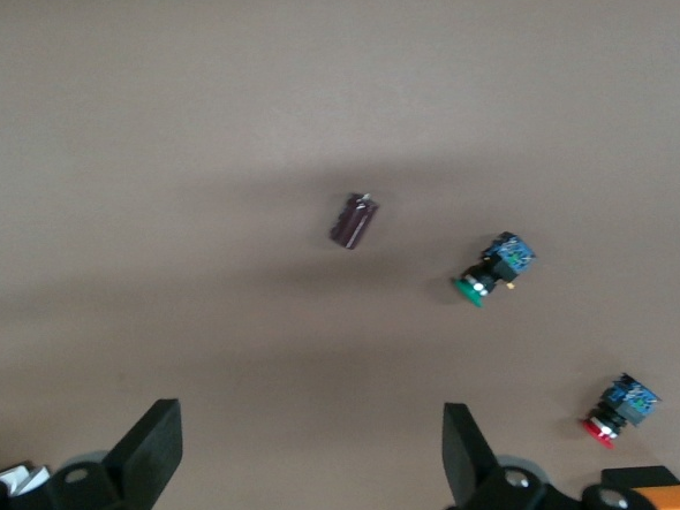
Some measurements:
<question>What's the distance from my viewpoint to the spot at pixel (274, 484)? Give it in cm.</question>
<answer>54.1 centimeters</answer>
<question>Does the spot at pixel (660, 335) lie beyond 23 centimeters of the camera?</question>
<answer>yes</answer>
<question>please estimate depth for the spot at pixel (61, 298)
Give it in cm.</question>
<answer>49.1 centimeters</answer>
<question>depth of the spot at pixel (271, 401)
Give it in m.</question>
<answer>0.514 meters</answer>
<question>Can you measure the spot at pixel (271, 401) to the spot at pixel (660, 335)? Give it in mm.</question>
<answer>441 millimeters</answer>
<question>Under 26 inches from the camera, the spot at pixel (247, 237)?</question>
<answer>yes</answer>
